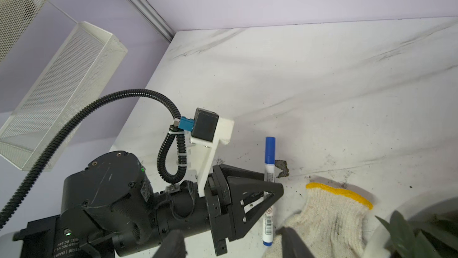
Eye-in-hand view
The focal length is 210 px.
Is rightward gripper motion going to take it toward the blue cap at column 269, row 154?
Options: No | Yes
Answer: Yes
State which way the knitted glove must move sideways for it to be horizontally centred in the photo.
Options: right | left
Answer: left
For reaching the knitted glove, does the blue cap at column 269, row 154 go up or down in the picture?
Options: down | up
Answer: down
